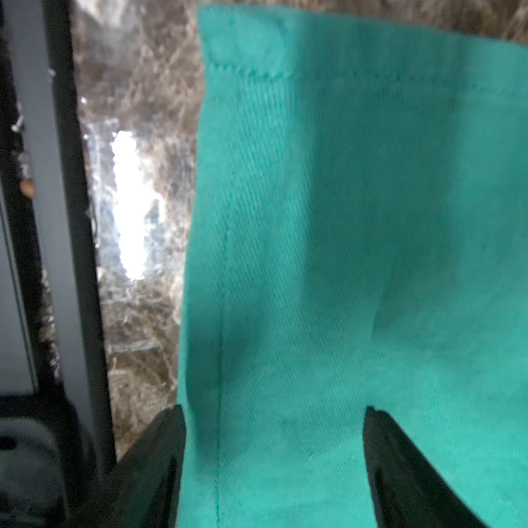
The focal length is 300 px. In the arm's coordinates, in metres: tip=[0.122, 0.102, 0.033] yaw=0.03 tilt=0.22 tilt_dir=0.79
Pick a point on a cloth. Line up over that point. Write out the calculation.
Cloth: at (450, 250)
Spot straight below the gripper: (272, 377)
Error right in the image ~ 0.067 m
Error up in the image ~ 0.046 m
Image right, in the arm's axes = (cos(yaw), sin(yaw)) = (cos(0.03), sin(0.03)) = (1.000, 0.030)
Image up, in the arm's axes = (-sin(yaw), cos(yaw)) = (-0.030, 1.000)
Move = error right * image right + error up * image up = 0.067 * (1.000, 0.030) + 0.046 * (-0.030, 1.000) = (0.066, 0.048) m
Target = tip + move = (0.122, 0.102) + (0.066, 0.048) = (0.188, 0.150) m
Length of the move = sqrt(0.066**2 + 0.048**2) = 0.082 m
Lined up already (within 0.02 m)? 0.082 >= 0.02, so no
